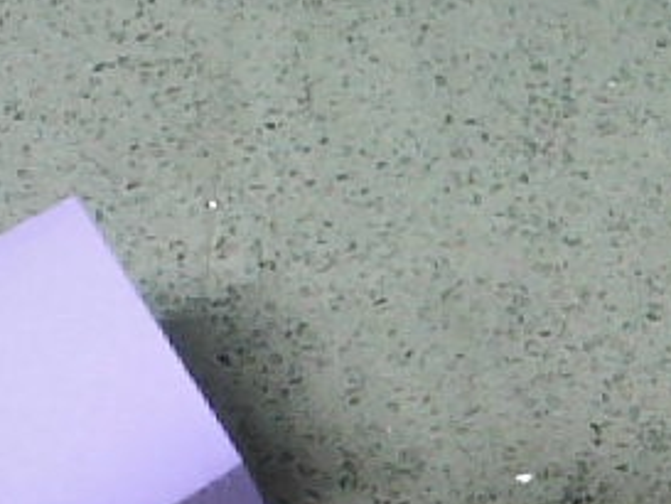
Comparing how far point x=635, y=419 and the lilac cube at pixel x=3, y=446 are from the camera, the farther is point x=635, y=419.
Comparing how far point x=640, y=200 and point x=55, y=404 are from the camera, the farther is point x=640, y=200.
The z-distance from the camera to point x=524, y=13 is 30.4 cm.
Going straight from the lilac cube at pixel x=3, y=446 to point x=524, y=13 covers 17.1 cm.
